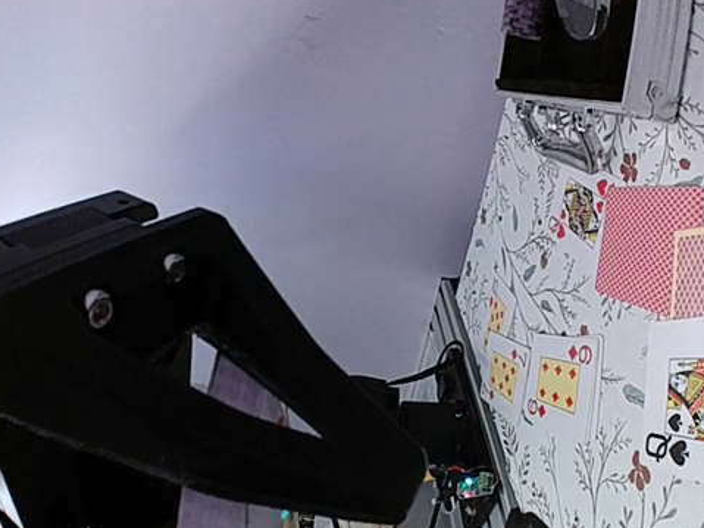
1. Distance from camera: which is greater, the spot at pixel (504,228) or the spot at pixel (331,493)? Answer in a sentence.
Out of the spot at pixel (504,228) and the spot at pixel (331,493), the one further from the camera is the spot at pixel (504,228).
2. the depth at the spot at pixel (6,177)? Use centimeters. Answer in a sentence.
The spot at pixel (6,177) sits 54.0 centimeters from the camera.
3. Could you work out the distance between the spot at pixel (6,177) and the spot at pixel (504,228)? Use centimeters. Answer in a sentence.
The segment joining the spot at pixel (6,177) and the spot at pixel (504,228) has a length of 60.1 centimeters.
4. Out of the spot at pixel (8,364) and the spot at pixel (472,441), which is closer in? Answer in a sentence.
Measured from the camera, the closer of the spot at pixel (8,364) and the spot at pixel (472,441) is the spot at pixel (8,364).
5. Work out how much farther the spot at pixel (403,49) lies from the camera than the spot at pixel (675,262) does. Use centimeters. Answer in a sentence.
Compared with the spot at pixel (675,262), the spot at pixel (403,49) is farther from the lens by 31.6 centimeters.
